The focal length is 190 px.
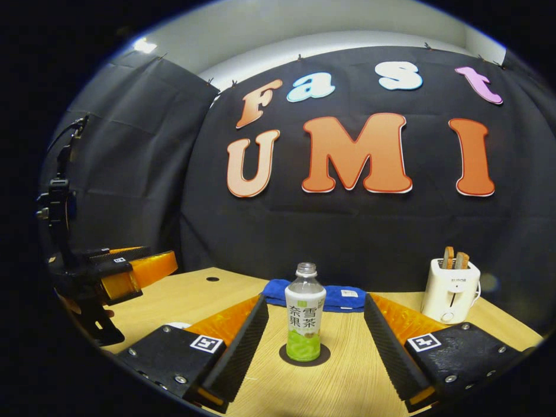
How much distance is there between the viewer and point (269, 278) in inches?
27.35

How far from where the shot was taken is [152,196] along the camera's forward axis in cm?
89.3

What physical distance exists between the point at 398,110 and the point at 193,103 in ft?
4.756

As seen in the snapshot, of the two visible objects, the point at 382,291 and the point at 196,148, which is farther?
the point at 196,148

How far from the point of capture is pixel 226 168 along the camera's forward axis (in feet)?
2.997

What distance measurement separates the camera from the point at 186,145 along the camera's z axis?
1.136m

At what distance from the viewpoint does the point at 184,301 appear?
1.536ft

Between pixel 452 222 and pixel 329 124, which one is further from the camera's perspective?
pixel 329 124

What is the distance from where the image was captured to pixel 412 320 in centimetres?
7.4

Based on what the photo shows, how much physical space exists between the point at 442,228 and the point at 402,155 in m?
0.277

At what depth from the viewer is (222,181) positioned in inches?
35.76

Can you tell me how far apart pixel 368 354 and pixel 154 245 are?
1.046 m

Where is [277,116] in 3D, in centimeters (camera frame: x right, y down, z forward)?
(-2.3, -48.4, 79.8)

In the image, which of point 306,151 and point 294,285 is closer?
point 294,285

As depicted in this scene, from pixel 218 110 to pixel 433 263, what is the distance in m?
1.559

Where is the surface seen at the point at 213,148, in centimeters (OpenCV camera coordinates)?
(-39.8, -39.7, 104.1)

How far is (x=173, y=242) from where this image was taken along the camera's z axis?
974 mm

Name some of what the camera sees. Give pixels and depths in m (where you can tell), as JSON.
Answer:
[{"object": "counter", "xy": [342, 387]}, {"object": "blue towel", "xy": [342, 300], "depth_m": 0.448}, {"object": "water bottle", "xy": [304, 319]}]
